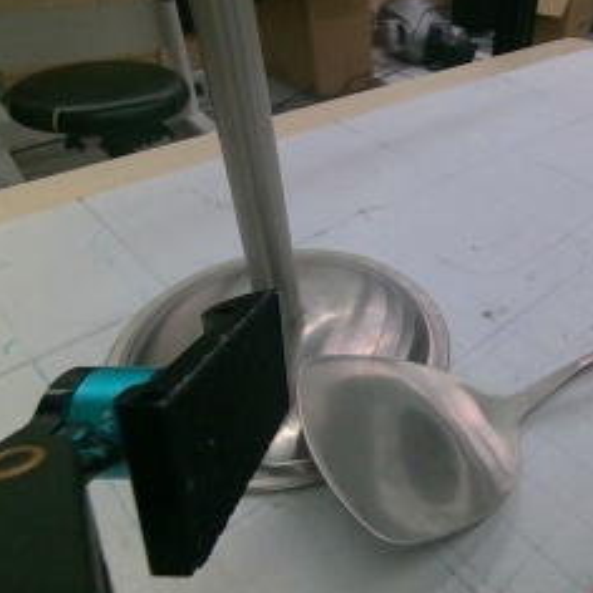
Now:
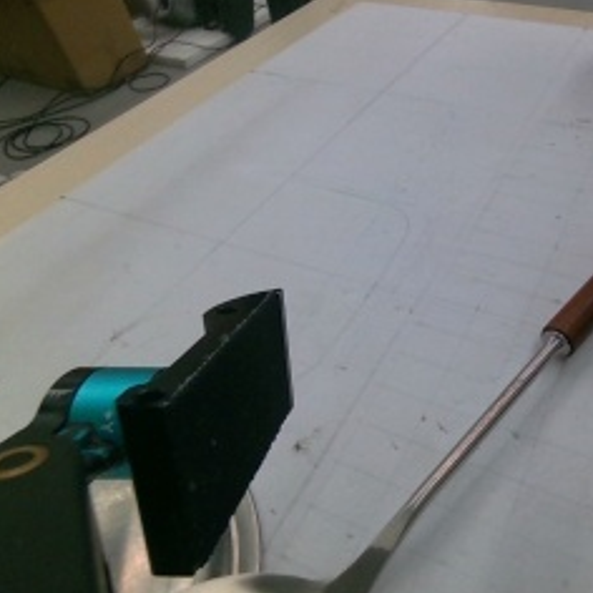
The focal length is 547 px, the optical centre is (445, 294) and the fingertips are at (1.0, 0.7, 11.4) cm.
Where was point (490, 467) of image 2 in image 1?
out of view
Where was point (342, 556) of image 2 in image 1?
[508, 388]
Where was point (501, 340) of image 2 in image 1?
out of view
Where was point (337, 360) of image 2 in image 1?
[528, 272]
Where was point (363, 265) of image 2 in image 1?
[561, 219]
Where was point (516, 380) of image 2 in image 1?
out of view
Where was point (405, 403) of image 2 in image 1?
[579, 313]
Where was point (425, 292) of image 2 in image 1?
out of view
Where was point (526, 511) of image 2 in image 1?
out of view
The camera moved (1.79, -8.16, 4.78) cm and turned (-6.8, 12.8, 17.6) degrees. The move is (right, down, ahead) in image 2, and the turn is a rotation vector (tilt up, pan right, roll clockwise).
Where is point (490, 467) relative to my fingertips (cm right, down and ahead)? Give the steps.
Match in image 1: out of view, so can't triangulate
Depth ≈ 21.5 cm
Right of the camera = (x - centre x) × depth / focal length = (490 - 445) × 21.5 / 547 = 1.8 cm
Down from the camera = (y - centre y) × depth / focal length = (467 - 294) × 21.5 / 547 = 6.8 cm
From the fingertips = (right, down, depth) - fingertips = (1.8, 6.8, 21.5) - (1.0, 0.7, 11.4) = (0.8, 6.1, 10.1) cm
If I closed now, would that point be between the fingertips? no
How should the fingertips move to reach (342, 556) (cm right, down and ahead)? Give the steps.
Match in image 1: (508, 388)
Lens distortion: small
With the camera's turn undone = (508, 388) rotated by (6.8, -12.8, -17.6) degrees = (402, 318)
Parallax in y = 318 - 556 = -238 px
Pixels from centre = 318 - 294 = 24 px
Depth = (focal length × move down - pixels from centre × move ahead) / parallax = (547 × (-8.16) - 24 × 4.78) / (-238) = (-4463.52 - 114.72) / (-238) = -4578.24 / (-238) = 19.2 cm
Right of the camera = (x - centre x) × depth / focal length = (342 - 445) × 19.2 / 547 = -3.6 cm
Down from the camera = (y - centre y) × depth / focal length = (556 - 294) × 19.2 / 547 = 9.2 cm
From the fingertips = (right, down, depth) - fingertips = (-3.6, 9.2, 19.2) - (1.0, 0.7, 11.4) = (-4.6, 8.5, 7.8) cm
If I closed now, would that point be between the fingertips? no
